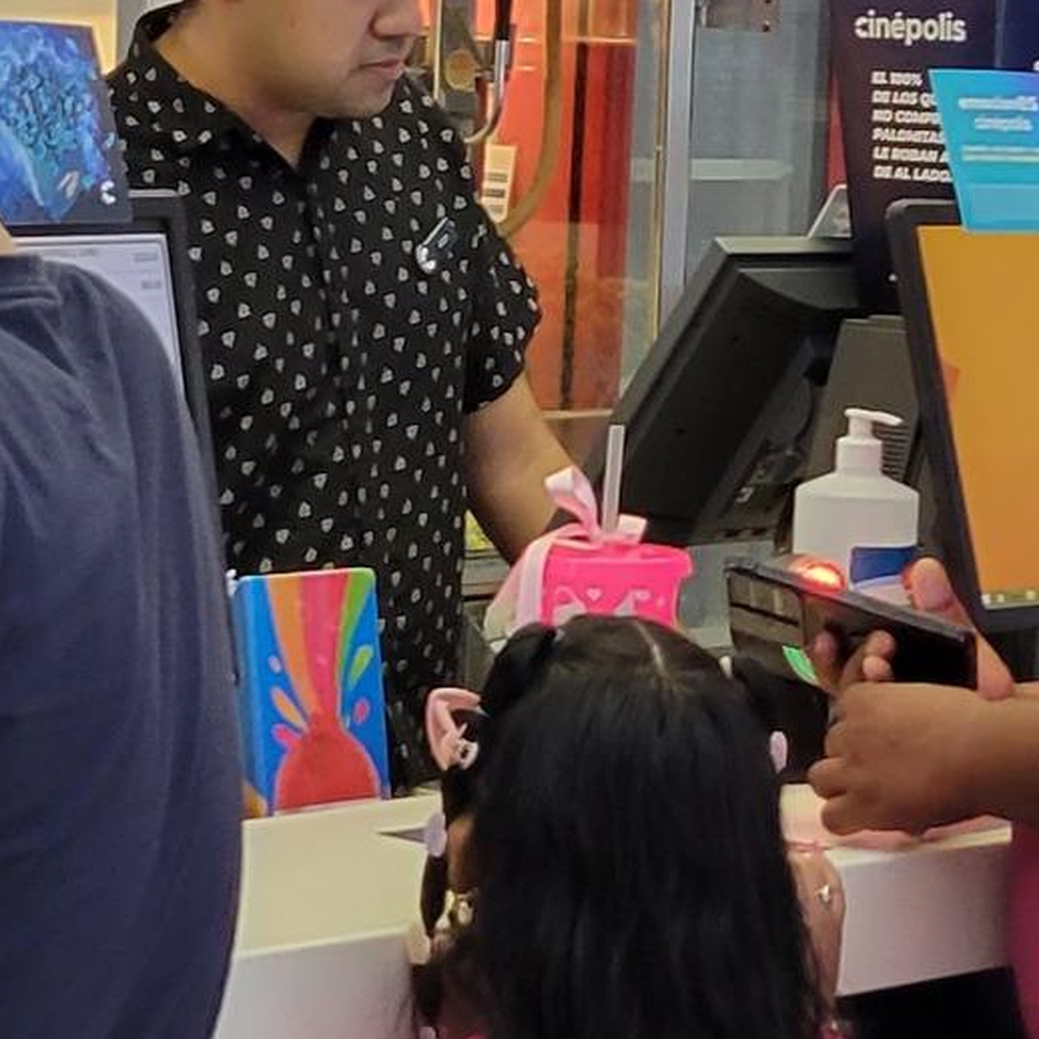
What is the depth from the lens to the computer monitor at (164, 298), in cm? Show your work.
Edge pixels: (8, 229), (214, 490)
Actual span across the view ≈ 18.1 cm
Apparent span = sqrt((214 - 8)^2 + (490 - 229)^2) = 333 px
Focal length ≈ 4490 px
Depth = focal length * actual span / apparent span = 4490 * 18.1 / 333 = 244.1 cm
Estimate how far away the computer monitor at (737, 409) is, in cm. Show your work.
Edge pixels: (781, 244), (675, 541)
Actual span across the view ≈ 22.7 cm
Apparent span = sqrt((781 - 675)^2 + (541 - 244)^2) = 315 px
Depth = focal length * actual span / apparent span = 4490 * 22.7 / 315 = 323.6 cm
